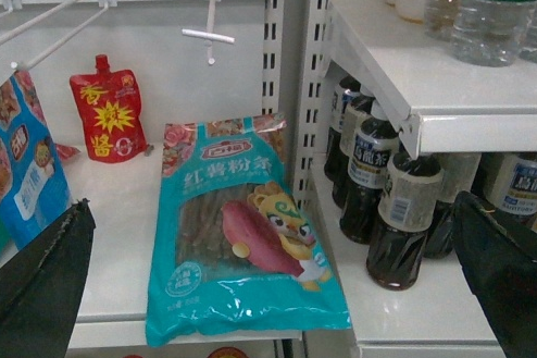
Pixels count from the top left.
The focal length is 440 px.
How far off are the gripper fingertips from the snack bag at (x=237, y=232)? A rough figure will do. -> 0.41 meters
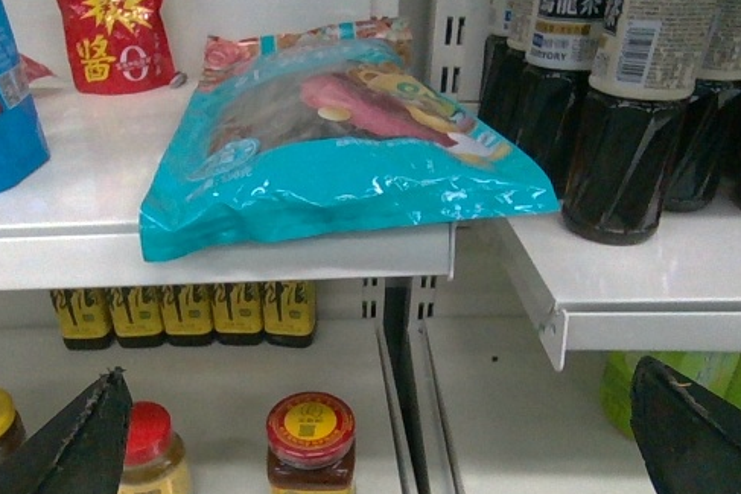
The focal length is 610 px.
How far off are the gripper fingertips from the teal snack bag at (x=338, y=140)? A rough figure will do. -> 0.24 meters
